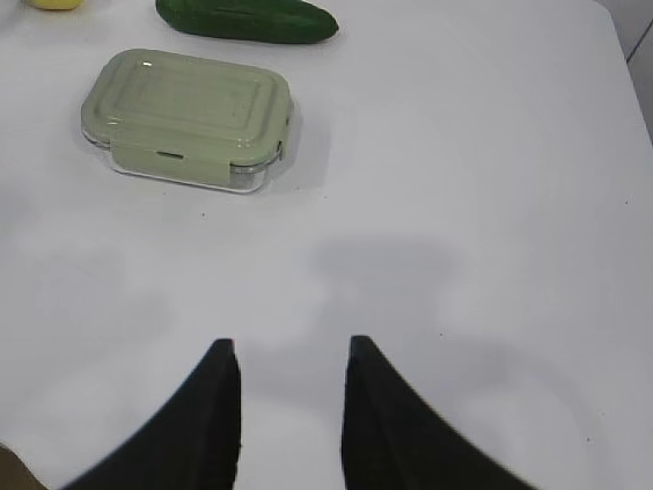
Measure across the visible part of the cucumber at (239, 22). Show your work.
True span ~ 16.3 cm
Edge pixels: (166, 22), (335, 22)
Span in the image = 335 - 166 = 169 px
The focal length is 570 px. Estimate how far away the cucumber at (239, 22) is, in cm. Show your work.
Distance from the camera = focal length * true span / span in the image = 570 * 16.3 / 169 = 55.0 cm
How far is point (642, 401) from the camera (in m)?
0.368
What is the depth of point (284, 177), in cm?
46.2
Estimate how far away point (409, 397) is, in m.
0.093
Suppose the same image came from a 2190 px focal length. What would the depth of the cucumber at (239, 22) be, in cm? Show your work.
Distance from the camera = focal length * true span / span in the image = 2190 * 16.3 / 169 = 211.2 cm
